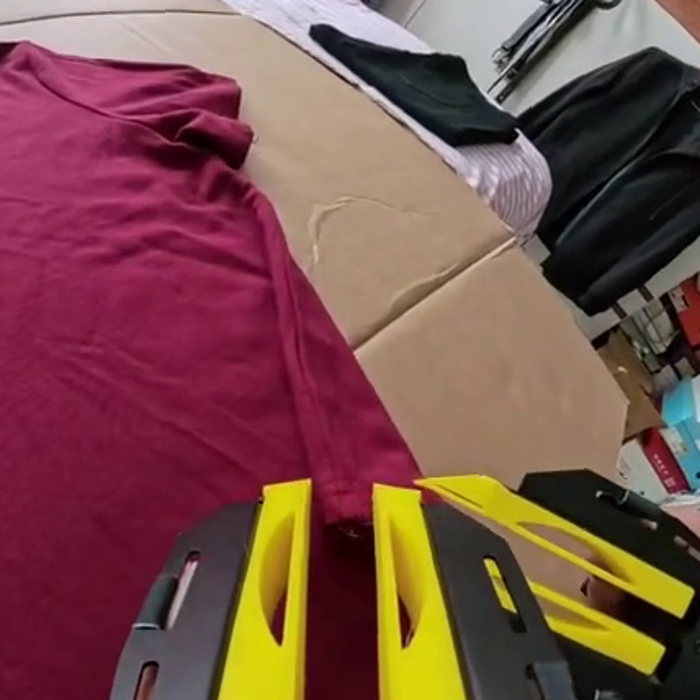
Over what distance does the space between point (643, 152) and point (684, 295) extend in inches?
32.77

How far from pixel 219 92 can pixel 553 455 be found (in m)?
0.521

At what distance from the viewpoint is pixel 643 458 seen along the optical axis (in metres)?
2.128

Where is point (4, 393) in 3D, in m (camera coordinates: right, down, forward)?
(-0.178, 0.011, 0.200)

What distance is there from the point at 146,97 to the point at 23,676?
494 millimetres

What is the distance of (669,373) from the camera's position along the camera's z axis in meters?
2.325

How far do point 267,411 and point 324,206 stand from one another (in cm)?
25.6

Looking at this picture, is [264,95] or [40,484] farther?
[264,95]

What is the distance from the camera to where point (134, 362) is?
251 mm

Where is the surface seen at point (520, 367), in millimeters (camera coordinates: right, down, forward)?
(188, 12, 495)

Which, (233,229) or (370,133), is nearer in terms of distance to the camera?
(233,229)

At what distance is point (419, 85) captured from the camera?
3.262 feet

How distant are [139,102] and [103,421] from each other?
35.1cm

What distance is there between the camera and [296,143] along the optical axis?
51.4 cm

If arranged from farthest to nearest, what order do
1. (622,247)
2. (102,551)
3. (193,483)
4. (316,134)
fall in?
(622,247) > (316,134) > (193,483) > (102,551)

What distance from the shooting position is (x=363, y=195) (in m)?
0.514

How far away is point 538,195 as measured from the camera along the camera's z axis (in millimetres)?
1261

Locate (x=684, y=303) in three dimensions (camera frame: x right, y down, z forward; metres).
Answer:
(1.747, -0.359, 2.126)

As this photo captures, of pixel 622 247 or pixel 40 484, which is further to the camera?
pixel 622 247

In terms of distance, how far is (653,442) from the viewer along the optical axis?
6.840 ft

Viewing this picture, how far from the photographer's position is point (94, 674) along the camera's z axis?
147mm

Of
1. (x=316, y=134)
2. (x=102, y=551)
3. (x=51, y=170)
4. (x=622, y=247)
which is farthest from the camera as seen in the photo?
(x=622, y=247)

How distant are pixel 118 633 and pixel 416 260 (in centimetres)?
42.9
